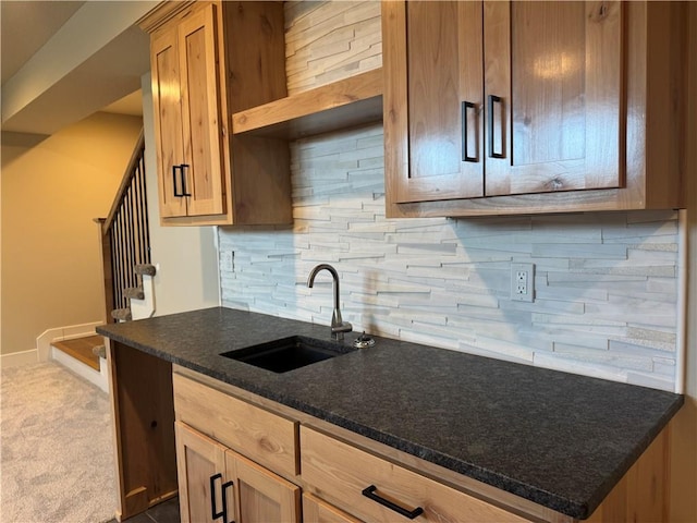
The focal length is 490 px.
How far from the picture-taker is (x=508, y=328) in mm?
1501

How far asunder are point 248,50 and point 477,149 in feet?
4.24

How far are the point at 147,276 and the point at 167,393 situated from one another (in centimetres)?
119

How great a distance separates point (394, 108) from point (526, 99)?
1.28 feet

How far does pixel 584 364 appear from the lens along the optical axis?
4.41 ft

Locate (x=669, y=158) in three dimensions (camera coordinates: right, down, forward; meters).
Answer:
(0.70, -0.23, 1.06)

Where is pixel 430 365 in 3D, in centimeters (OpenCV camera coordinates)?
(25, 32, 150)

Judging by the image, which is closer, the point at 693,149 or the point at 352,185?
the point at 693,149

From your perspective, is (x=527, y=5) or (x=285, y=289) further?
(x=285, y=289)

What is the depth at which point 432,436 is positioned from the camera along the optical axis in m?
1.01

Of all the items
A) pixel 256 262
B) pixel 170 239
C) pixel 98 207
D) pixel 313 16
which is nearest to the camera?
pixel 313 16

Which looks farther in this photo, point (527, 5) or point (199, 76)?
point (199, 76)

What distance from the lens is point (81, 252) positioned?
5391 millimetres

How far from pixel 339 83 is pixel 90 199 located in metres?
4.82

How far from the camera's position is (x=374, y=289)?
1.90m

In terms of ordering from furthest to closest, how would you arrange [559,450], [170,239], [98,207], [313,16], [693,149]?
[98,207] > [170,239] > [313,16] > [693,149] > [559,450]

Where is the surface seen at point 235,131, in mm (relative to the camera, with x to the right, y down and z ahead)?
(-454, -525, 1962)

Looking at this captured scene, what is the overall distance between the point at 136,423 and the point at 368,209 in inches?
60.1

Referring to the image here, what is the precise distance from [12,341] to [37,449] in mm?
2497

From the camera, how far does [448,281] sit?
165cm

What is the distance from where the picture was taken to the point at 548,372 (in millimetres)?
1391

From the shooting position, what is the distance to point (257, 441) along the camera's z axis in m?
1.41

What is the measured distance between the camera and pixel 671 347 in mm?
1193
